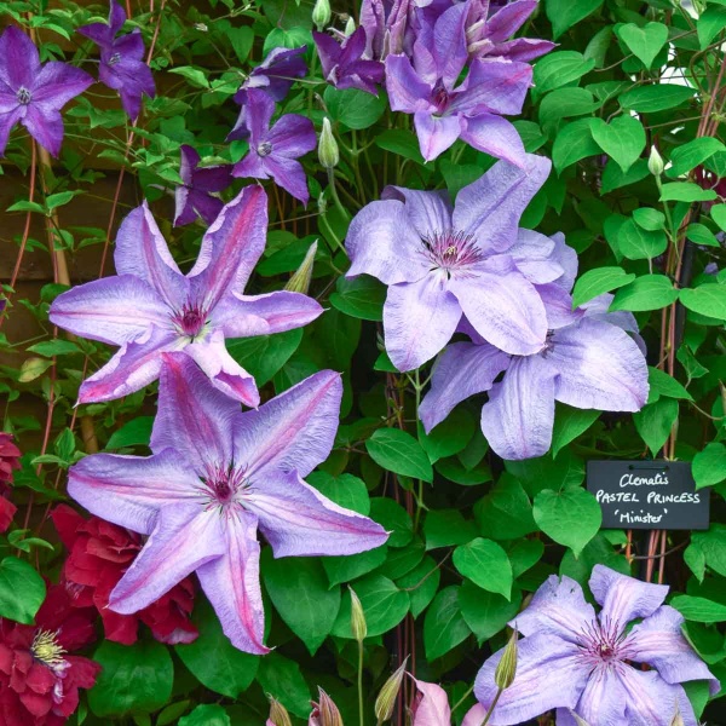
Measured across, the red clematis flower located at (107, 570) comes to 10.7 centimeters.
The real-world distance between the black plant tag located at (647, 495) and the red clematis flower located at (107, 570) is approximately 33.3 centimeters.
To grasp the clematis petal located at (306, 518), the gripper must open about 3.9 centimeters.
Width-wise, the pale purple clematis flower located at (223, 494) comes in at 18.2 centimeters.
The overall length of the unopened flower bud located at (507, 664) works out to 3.3 centimeters.
The overall length of the black plant tag works out to 7.7 centimeters.
